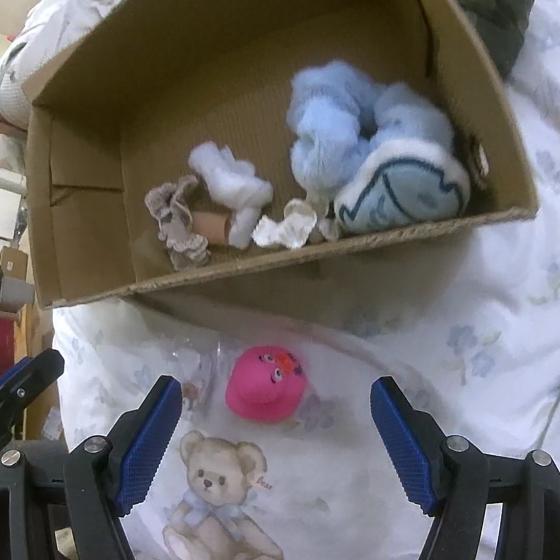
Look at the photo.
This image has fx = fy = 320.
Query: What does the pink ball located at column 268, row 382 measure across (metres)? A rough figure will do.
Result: 0.04 metres
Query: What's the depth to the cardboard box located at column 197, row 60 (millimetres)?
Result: 198 millimetres
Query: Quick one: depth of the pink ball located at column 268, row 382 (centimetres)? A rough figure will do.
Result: 16 centimetres
